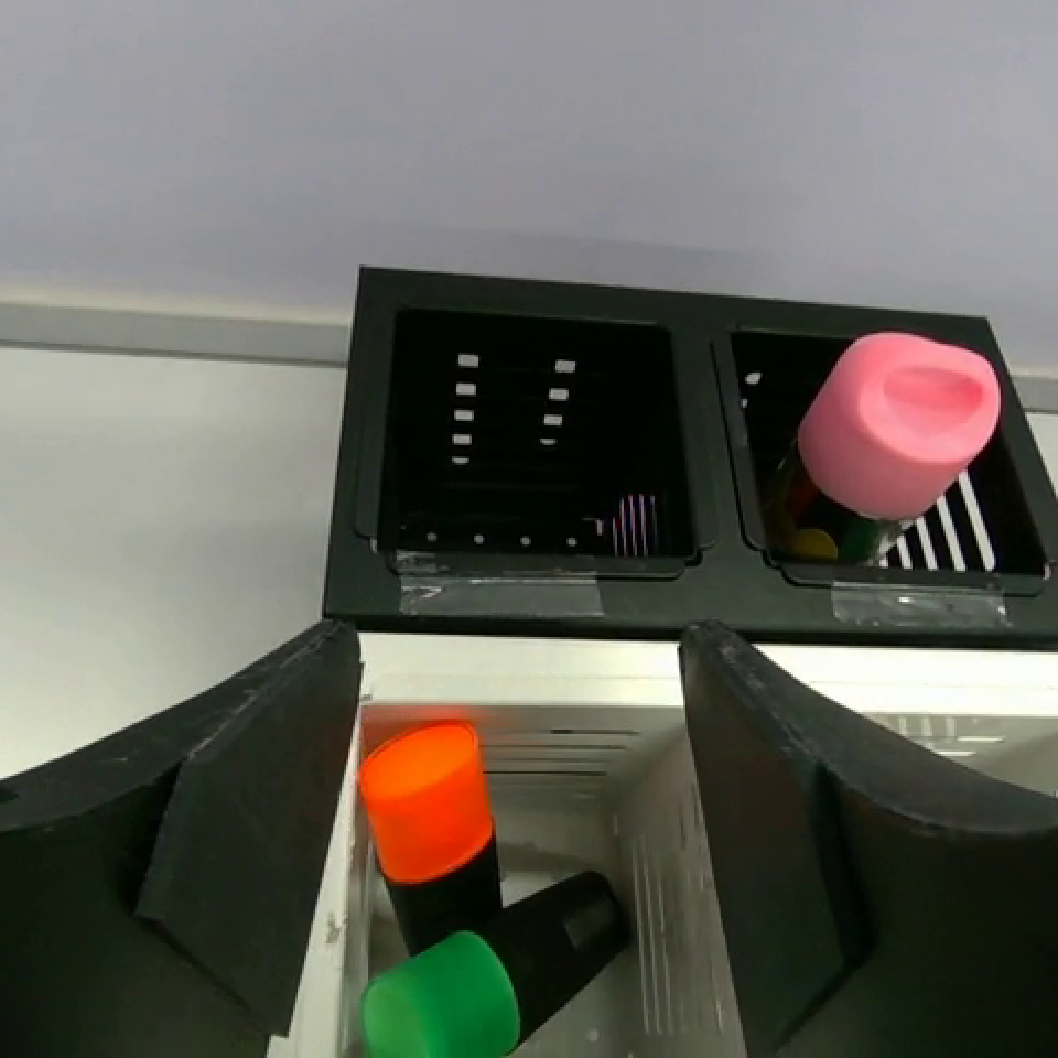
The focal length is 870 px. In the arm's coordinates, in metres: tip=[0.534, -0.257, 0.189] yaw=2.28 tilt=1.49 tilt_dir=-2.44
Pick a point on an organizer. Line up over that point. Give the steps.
Organizer: pixel (499, 596)
Where the gripper would land: (496, 713)
Gap right in the picture ≈ -0.001 m
Gap up in the picture ≈ 0.027 m
Picture right, in the arm's axes = (cos(yaw), sin(yaw)) = (cos(2.28), sin(2.28)) = (-0.651, 0.759)
Picture up, in the arm's axes = (-sin(yaw), cos(yaw)) = (-0.759, -0.651)
Move = gap right · picture right + gap up · picture up = -0.001 · (-0.651, 0.759) + 0.027 · (-0.759, -0.651) = (-0.020, -0.018) m
Target = tip + move = (0.534, -0.257) + (-0.020, -0.018) = (0.514, -0.275) m
Length of the move = √((-0.020)² + (-0.018)²) = 0.027 m
Already lined up (within 0.02 m)? 0.027 ≥ 0.02, so no
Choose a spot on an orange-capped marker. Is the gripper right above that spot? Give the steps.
Orange-capped marker: pixel (426, 805)
Where the gripper would land: (496, 713)
Gap right in the picture ≈ -0.014 m
Gap up in the picture ≈ -0.016 m
Picture right, in the arm's axes = (cos(yaw), sin(yaw)) = (cos(2.28), sin(2.28)) = (-0.651, 0.759)
Picture up, in the arm's axes = (-sin(yaw), cos(yaw)) = (-0.759, -0.651)
Move = gap right · picture right + gap up · picture up = -0.014 · (-0.651, 0.759) + (-0.016) · (-0.759, -0.651) = (0.021, 0.000) m
Target = tip + move = (0.534, -0.257) + (0.021, 0.000) = (0.555, -0.257) m
Length of the move = √(0.021² + 0.000²) = 0.021 m
Lined up (within 0.02 m)? 0.021 ≥ 0.02, so no
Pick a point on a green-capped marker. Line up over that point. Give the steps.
Green-capped marker: pixel (444, 999)
Where the gripper would land: (496, 713)
Gap right in the picture ≈ -0.006 m
Gap up in the picture ≈ -0.050 m
Picture right, in the arm's axes = (cos(yaw), sin(yaw)) = (cos(2.28), sin(2.28)) = (-0.651, 0.759)
Picture up, in the arm's axes = (-sin(yaw), cos(yaw)) = (-0.759, -0.651)
Move = gap right · picture right + gap up · picture up = -0.006 · (-0.651, 0.759) + (-0.050) · (-0.759, -0.651) = (0.042, 0.028) m
Target = tip + move = (0.534, -0.257) + (0.042, 0.028) = (0.576, -0.229) m
Length of the move = √(0.042² + 0.028²) = 0.050 m
Already lined up (within 0.02 m)? 0.050 ≥ 0.02, so no
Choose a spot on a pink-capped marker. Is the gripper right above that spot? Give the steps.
Pink-capped marker: pixel (898, 424)
Where the gripper would land: (496, 713)
Gap right in the picture ≈ 0.092 m
Gap up in the picture ≈ 0.071 m
Picture right, in the arm's axes = (cos(yaw), sin(yaw)) = (cos(2.28), sin(2.28)) = (-0.651, 0.759)
Picture up, in the arm's axes = (-sin(yaw), cos(yaw)) = (-0.759, -0.651)
Move = gap right · picture right + gap up · picture up = 0.092 · (-0.651, 0.759) + 0.071 · (-0.759, -0.651) = (-0.114, 0.024) m
Target = tip + move = (0.534, -0.257) + (-0.114, 0.024) = (0.420, -0.233) m
Length of the move = √((-0.114)² + 0.024²) = 0.116 m
Lined up (within 0.02 m)? 0.116 ≥ 0.02, so no
